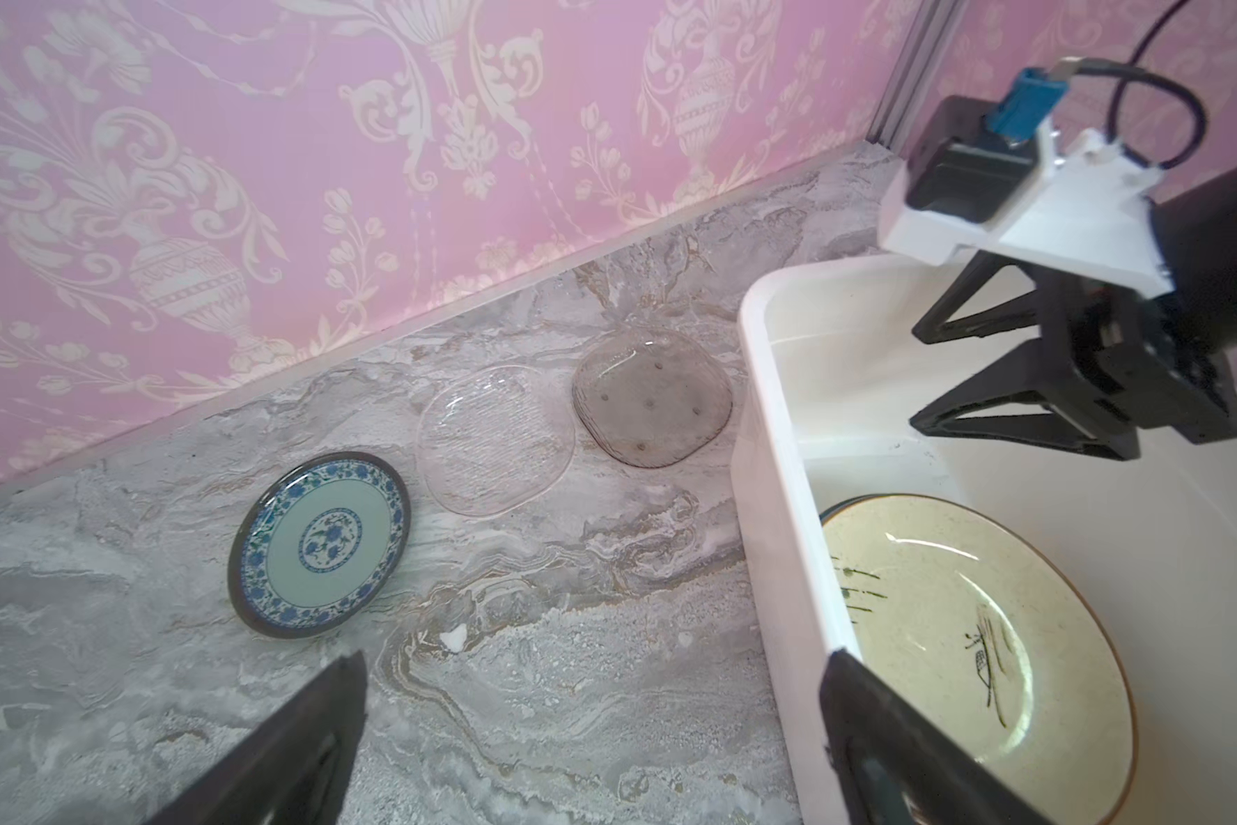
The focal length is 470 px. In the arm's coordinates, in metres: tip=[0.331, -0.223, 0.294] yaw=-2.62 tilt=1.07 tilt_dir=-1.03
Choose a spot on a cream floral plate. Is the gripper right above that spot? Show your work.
Cream floral plate: at (981, 634)
Going straight down, the gripper lands at: (609, 731)
Gap right in the image ≈ 0.234 m
Gap up in the image ≈ 0.044 m
Image right, in the arm's axes = (cos(yaw), sin(yaw)) = (cos(-2.62), sin(-2.62)) = (-0.867, -0.498)
Image up, in the arm's axes = (-sin(yaw), cos(yaw)) = (0.498, -0.867)
Move = gap right × image right + gap up × image up = 0.234 × (-0.867, -0.498) + 0.044 × (0.498, -0.867) = (-0.181, -0.155) m
New position = tip + move = (0.331, -0.223) + (-0.181, -0.155) = (0.150, -0.378) m
Length of the move = √((-0.181)² + (-0.155)²) = 0.238 m
Lined up (within 0.02 m)? 0.238 ≥ 0.02, so no
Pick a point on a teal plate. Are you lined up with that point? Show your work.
Teal plate: at (321, 538)
Going straight down, the gripper lands at: (609, 731)
Gap right in the image ≈ -0.249 m
Gap up in the image ≈ 0.134 m
Image right, in the arm's axes = (cos(yaw), sin(yaw)) = (cos(-2.62), sin(-2.62)) = (-0.867, -0.498)
Image up, in the arm's axes = (-sin(yaw), cos(yaw)) = (0.498, -0.867)
Move = gap right × image right + gap up × image up = -0.249 × (-0.867, -0.498) + 0.134 × (0.498, -0.867) = (0.283, 0.008) m
New position = tip + move = (0.331, -0.223) + (0.283, 0.008) = (0.614, -0.215) m
Length of the move = √(0.283² + 0.008²) = 0.283 m
Lined up (within 0.02 m)? 0.283 ≥ 0.02, so no
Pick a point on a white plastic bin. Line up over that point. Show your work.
White plastic bin: at (845, 407)
Going straight down, the gripper lands at: (609, 731)
Gap right in the image ≈ 0.207 m
Gap up in the image ≈ 0.214 m
Image right, in the arm's axes = (cos(yaw), sin(yaw)) = (cos(-2.62), sin(-2.62)) = (-0.867, -0.498)
Image up, in the arm's axes = (-sin(yaw), cos(yaw)) = (0.498, -0.867)
Move = gap right × image right + gap up × image up = 0.207 × (-0.867, -0.498) + 0.214 × (0.498, -0.867) = (-0.073, -0.289) m
New position = tip + move = (0.331, -0.223) + (-0.073, -0.289) = (0.258, -0.512) m
Length of the move = √((-0.073)² + (-0.289)²) = 0.298 m
Lined up before moving (within 0.02 m)? 0.298 ≥ 0.02, so no
